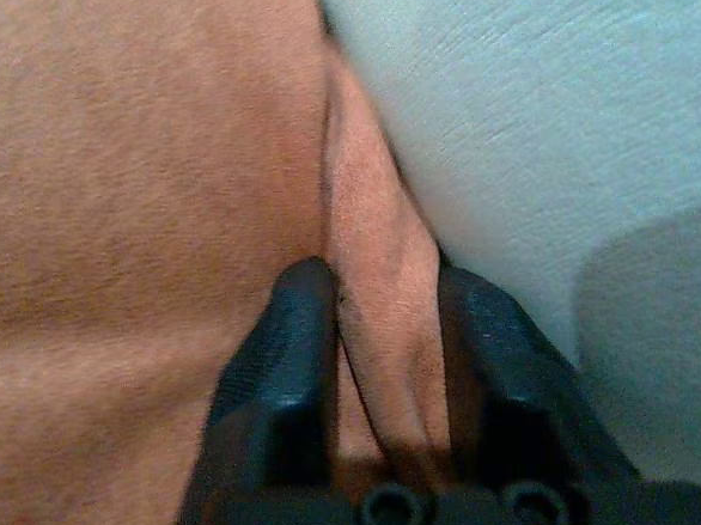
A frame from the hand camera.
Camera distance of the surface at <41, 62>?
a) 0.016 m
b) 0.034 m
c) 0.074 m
c
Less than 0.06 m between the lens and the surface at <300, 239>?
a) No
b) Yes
a
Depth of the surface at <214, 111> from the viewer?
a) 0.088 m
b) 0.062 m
a
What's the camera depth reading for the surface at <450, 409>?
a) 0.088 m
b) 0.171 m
a
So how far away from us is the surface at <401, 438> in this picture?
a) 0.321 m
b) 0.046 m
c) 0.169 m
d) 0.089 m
d
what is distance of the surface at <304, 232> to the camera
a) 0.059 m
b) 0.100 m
b
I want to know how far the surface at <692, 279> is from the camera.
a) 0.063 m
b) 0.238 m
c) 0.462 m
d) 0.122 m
a
